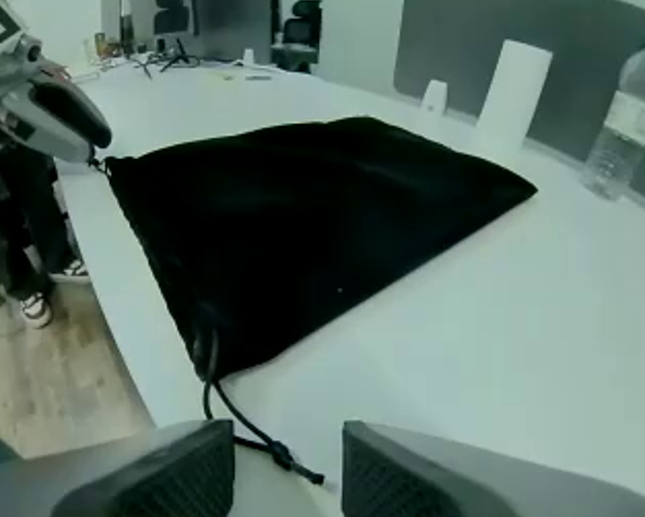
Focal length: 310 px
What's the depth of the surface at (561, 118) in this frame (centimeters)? 39cm.
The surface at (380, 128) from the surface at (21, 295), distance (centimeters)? 138cm.
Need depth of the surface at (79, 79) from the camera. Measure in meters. 0.88m.
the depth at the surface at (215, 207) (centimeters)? 21cm.
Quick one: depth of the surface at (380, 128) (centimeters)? 37cm.
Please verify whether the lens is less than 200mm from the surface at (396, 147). Nope.
